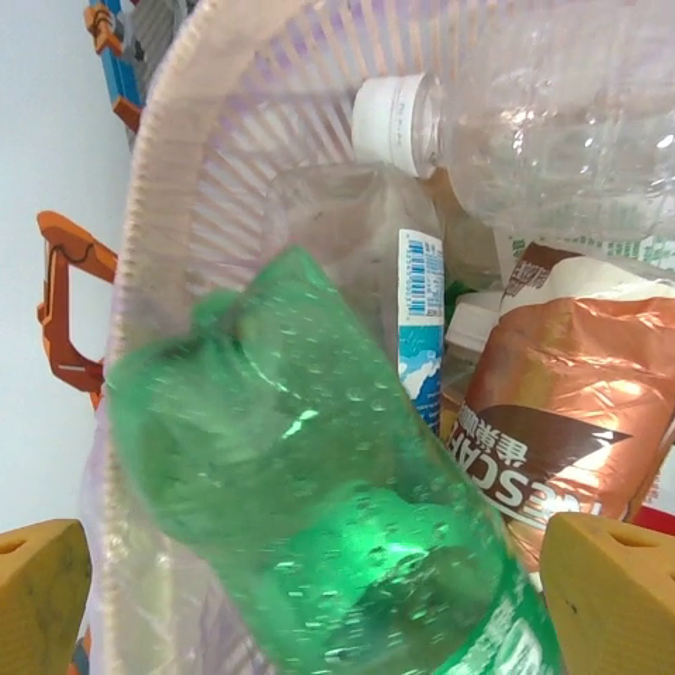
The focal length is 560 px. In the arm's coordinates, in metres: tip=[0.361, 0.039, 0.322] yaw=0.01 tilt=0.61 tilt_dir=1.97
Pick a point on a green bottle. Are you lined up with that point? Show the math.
Green bottle: at (276, 449)
Where the gripper would land if lowered straight down: (346, 514)
Error right in the image ≈ -0.014 m
Error up in the image ≈ 0.014 m
Image right, in the arm's axes = (cos(yaw), sin(yaw)) = (cos(0.01), sin(0.01)) = (1.000, 0.010)
Image up, in the arm's axes = (-sin(yaw), cos(yaw)) = (-0.010, 1.000)
Move = error right · image right + error up · image up = -0.014 · (1.000, 0.010) + 0.014 · (-0.010, 1.000) = (-0.014, 0.014) m
Target = tip + move = (0.361, 0.039) + (-0.014, 0.014) = (0.347, 0.053) m
Distance to move = √((-0.014)² + 0.014²) = 0.01980 m
Lined up (within 0.02 m)? 0.01980 < 0.02, so yes
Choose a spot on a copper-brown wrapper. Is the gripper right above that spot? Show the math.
Copper-brown wrapper: at (570, 418)
Where the gripper would land if lowered straight down: (346, 514)
Error right in the image ≈ 0.052 m
Error up in the image ≈ 0.018 m
Image right, in the arm's axes = (cos(yaw), sin(yaw)) = (cos(0.01), sin(0.01)) = (1.000, 0.010)
Image up, in the arm's axes = (-sin(yaw), cos(yaw)) = (-0.010, 1.000)
Move = error right · image right + error up · image up = 0.052 · (1.000, 0.010) + 0.018 · (-0.010, 1.000) = (0.052, 0.019) m
Target = tip + move = (0.361, 0.039) + (0.052, 0.019) = (0.413, 0.058) m
Distance to move = √(0.052² + 0.019²) = 0.055 m
Lined up (within 0.02 m)? 0.055 ≥ 0.02, so no
